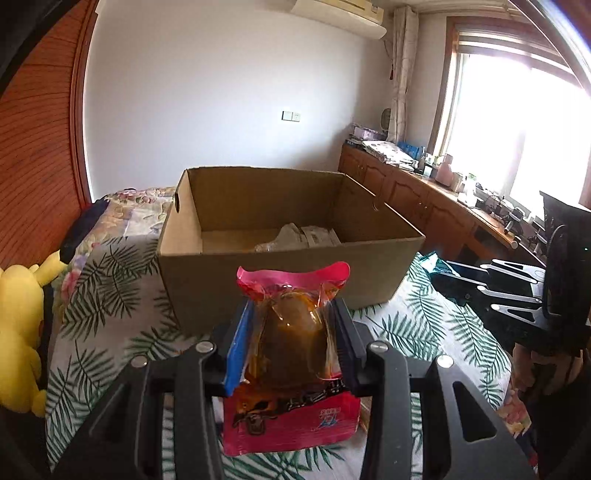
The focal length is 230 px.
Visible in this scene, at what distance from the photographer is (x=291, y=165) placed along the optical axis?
6.877 feet

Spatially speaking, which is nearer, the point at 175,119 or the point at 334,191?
the point at 334,191

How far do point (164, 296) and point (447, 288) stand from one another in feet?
1.07

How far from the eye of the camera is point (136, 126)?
1.37 metres

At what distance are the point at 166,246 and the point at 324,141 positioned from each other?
84.81 inches

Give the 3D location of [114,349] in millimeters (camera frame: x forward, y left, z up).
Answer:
(181, 209, -121)

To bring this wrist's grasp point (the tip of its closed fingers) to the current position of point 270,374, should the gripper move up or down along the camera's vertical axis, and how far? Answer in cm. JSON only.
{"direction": "down", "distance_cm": 2.7}

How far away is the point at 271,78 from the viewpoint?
1.53 meters

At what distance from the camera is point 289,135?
1907 millimetres

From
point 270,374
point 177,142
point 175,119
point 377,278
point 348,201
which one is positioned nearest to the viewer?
point 270,374

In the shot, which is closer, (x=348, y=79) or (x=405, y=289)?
(x=405, y=289)

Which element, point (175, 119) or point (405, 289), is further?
point (175, 119)

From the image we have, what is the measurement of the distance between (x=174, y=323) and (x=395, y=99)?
87.42 inches

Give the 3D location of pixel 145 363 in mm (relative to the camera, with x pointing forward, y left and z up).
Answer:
(61, 54, -43)

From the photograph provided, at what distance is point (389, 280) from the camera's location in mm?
287

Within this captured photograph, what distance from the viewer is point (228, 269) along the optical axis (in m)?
0.18

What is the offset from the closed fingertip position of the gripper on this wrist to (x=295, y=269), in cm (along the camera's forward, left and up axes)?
(7.8, -0.1, 1.3)

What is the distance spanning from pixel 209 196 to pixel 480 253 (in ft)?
4.29

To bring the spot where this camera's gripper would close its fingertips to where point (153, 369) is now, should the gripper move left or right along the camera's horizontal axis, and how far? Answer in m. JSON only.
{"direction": "left", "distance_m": 0.052}

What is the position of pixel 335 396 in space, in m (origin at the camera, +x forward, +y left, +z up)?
(0.095, -0.021, -0.077)

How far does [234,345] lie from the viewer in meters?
0.08

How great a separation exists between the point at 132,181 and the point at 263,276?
2.17 m

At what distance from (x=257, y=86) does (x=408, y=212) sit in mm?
1570

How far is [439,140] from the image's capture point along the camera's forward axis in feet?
4.83

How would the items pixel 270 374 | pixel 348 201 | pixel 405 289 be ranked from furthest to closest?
pixel 348 201 > pixel 405 289 > pixel 270 374

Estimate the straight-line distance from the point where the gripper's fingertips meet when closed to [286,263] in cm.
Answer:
7.3

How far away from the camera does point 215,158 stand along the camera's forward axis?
1812mm
